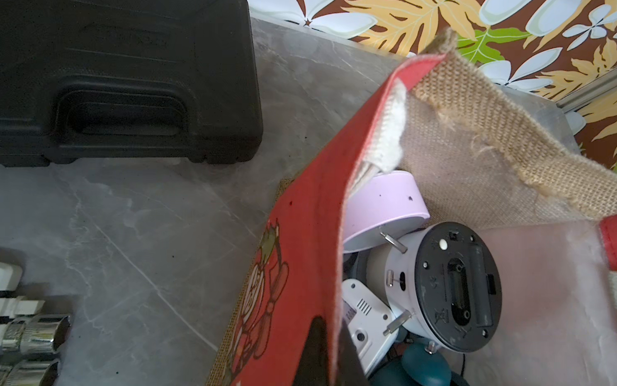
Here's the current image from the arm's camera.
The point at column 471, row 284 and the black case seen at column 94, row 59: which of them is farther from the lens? The black case seen at column 94, row 59.
